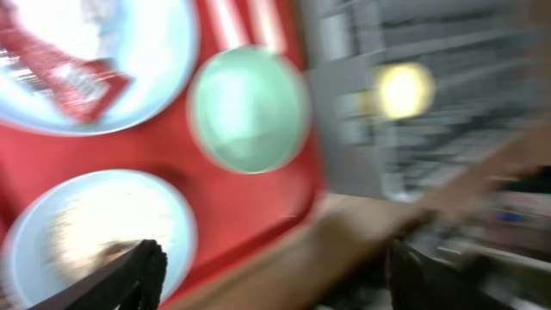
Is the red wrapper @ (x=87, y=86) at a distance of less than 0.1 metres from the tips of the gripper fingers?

nope

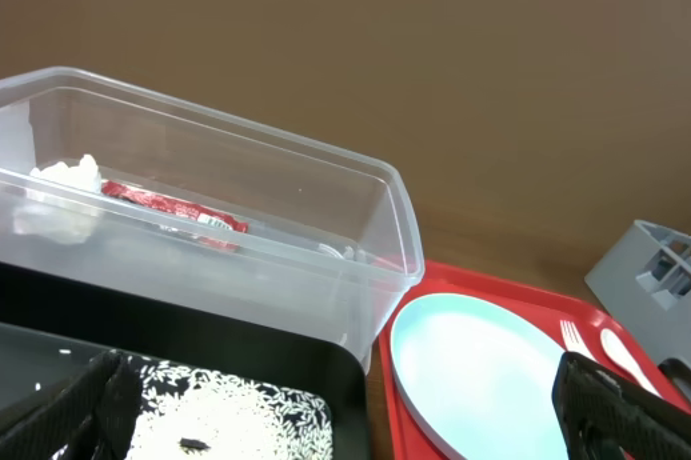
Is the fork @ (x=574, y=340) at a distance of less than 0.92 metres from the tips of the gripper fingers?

yep

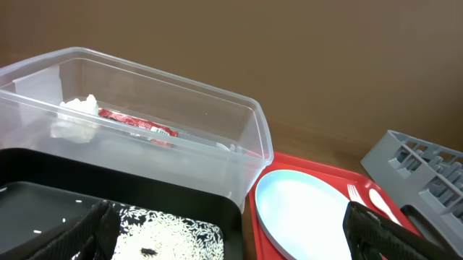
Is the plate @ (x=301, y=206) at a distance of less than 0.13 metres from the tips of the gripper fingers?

nope

